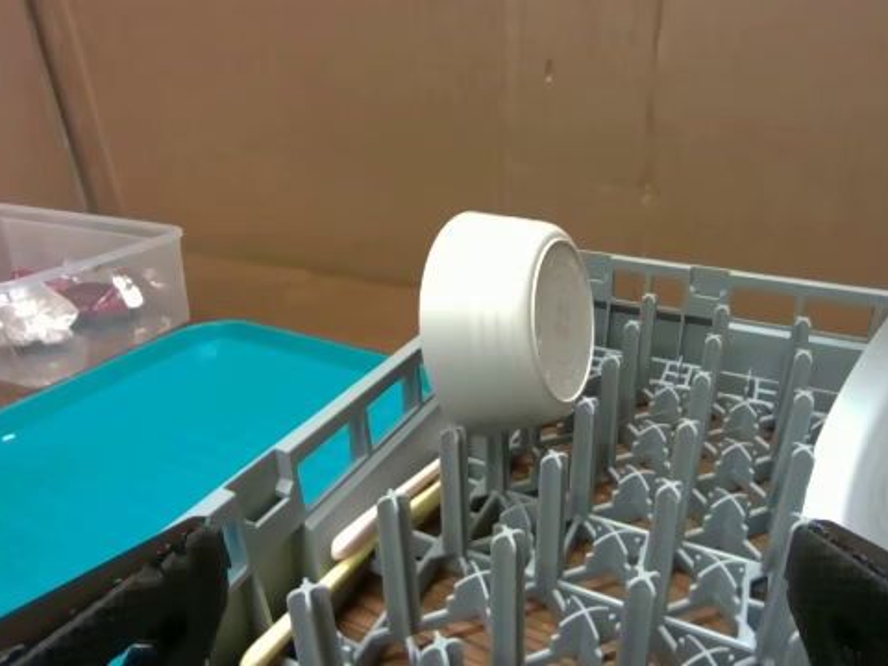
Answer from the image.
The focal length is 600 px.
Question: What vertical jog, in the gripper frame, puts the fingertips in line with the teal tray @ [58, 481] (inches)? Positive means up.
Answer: -7.2

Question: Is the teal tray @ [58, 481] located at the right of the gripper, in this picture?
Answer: Nope.

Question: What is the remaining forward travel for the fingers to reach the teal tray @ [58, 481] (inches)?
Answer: 9.5

